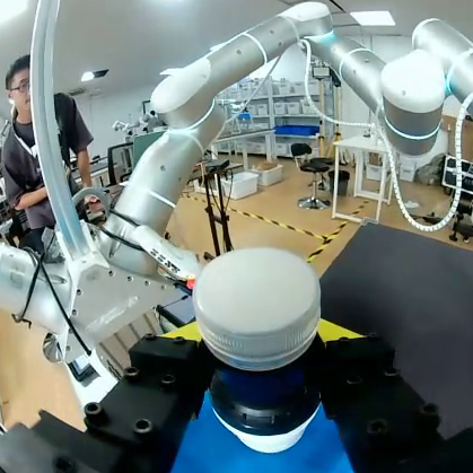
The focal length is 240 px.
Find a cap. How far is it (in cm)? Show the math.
Location: (256, 296)
Edges: (194, 308), (320, 308)
Apparent size = 320 − 194 = 126 px
Actual size ≈ 4.0 cm
Distance = focal length × actual size ÷ apparent size = 240 × 4.0 ÷ 126 = 7.6 cm
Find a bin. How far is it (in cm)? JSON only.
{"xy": [344, 175], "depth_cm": 266.2}
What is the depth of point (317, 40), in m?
0.419
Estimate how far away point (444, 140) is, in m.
2.806
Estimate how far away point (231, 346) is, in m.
0.065
